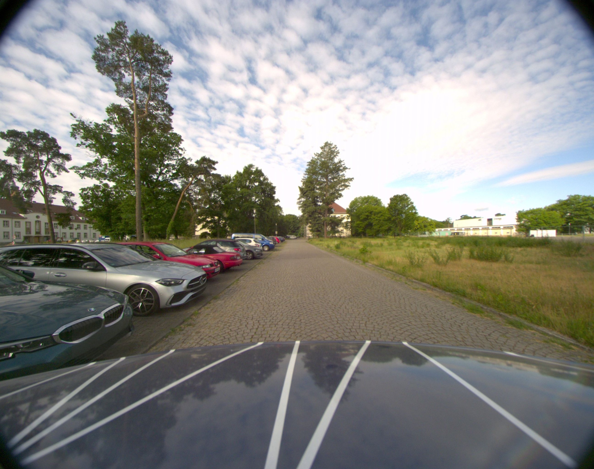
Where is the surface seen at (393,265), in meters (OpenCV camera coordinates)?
(4.37, 1.32, 9.55)

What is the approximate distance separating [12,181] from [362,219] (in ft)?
257

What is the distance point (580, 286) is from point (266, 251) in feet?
66.1

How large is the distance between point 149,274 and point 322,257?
11.6 meters

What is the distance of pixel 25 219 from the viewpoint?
7447 cm

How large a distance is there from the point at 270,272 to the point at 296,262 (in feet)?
10.7

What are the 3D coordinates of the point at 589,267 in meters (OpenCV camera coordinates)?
(10.61, 1.13, 7.60)

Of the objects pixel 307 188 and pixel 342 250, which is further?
pixel 307 188

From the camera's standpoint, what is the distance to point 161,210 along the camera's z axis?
139ft

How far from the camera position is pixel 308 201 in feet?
209

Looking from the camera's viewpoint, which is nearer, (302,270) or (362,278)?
(362,278)

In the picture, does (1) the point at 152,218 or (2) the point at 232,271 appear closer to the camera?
(2) the point at 232,271

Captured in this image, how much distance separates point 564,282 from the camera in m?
6.11

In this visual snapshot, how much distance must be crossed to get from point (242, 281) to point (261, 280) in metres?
0.93

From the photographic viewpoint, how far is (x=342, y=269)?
9717 mm

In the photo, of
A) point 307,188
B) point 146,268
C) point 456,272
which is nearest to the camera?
point 146,268

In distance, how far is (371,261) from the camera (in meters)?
11.5

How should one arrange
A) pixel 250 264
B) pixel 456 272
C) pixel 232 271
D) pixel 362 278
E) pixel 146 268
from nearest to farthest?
pixel 146 268 < pixel 362 278 < pixel 456 272 < pixel 232 271 < pixel 250 264

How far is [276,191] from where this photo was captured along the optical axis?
247 feet

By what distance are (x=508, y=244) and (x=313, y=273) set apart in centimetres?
1799

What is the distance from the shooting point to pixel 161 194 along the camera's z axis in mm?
43810

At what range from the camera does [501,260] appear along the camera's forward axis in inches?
421

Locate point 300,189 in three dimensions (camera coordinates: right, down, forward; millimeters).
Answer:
(584, -14531, 63425)
